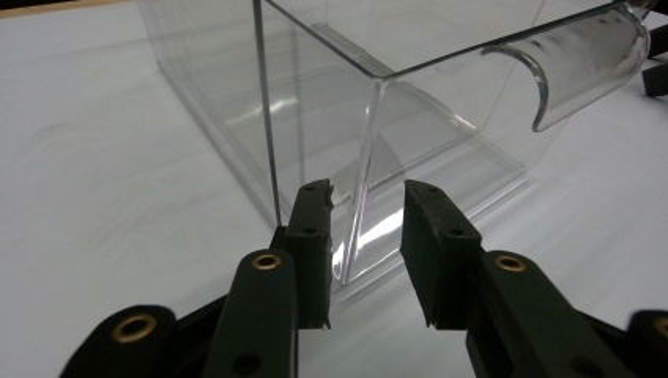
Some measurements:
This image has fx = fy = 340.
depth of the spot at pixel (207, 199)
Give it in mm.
180 millimeters.

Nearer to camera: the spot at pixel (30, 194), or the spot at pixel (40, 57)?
The spot at pixel (30, 194).

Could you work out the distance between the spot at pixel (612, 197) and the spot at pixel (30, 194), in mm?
322 millimeters.

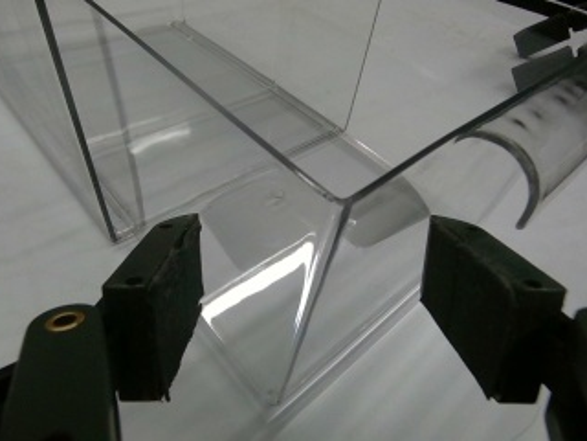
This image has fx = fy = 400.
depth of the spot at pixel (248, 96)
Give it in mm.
272 millimeters.

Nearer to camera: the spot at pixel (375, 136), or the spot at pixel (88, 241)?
The spot at pixel (88, 241).

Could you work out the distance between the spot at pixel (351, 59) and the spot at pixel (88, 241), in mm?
172 millimeters.

